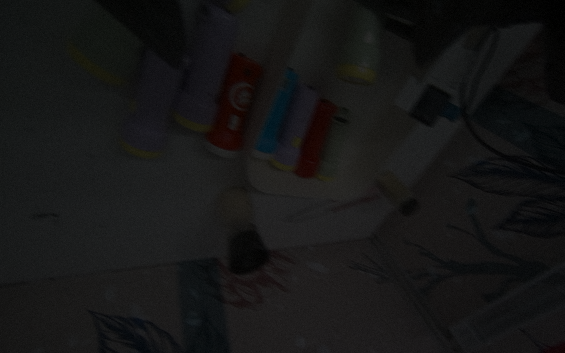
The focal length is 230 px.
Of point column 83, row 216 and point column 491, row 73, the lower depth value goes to point column 83, row 216.
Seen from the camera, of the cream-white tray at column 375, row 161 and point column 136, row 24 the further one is the cream-white tray at column 375, row 161.
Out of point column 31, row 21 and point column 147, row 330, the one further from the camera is point column 147, row 330.
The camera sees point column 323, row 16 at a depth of 28.6 cm.
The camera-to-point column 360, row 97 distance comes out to 38.1 cm.
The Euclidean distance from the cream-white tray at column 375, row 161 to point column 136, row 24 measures 40.2 cm.
